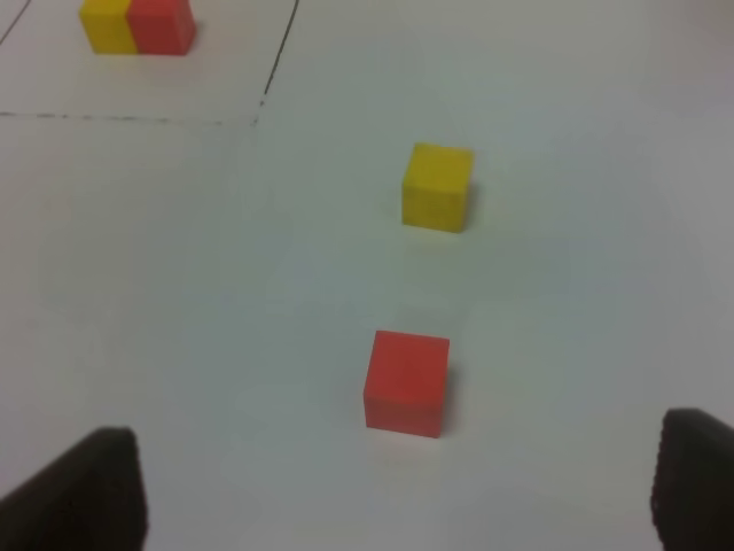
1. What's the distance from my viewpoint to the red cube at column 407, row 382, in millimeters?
357 mm.
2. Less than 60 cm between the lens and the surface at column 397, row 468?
Yep.
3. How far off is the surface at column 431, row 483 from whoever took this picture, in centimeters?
35.8 cm.
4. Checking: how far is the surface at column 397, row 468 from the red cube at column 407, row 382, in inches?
1.8 in.
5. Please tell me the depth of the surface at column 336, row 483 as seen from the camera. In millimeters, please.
360 mm.
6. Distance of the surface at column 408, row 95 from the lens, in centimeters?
55.9 cm.
